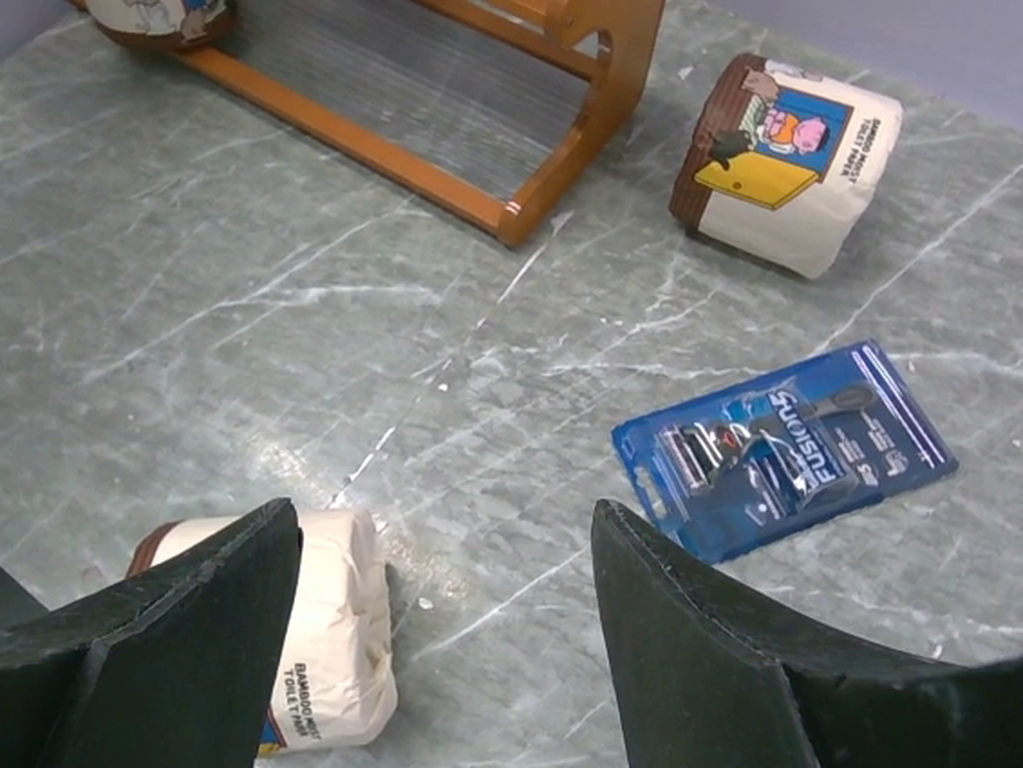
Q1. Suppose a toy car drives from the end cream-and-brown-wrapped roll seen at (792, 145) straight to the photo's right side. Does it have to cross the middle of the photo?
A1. no

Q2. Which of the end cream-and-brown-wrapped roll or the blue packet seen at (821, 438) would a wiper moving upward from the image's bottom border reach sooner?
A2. the blue packet

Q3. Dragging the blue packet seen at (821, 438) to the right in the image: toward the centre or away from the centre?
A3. away from the centre

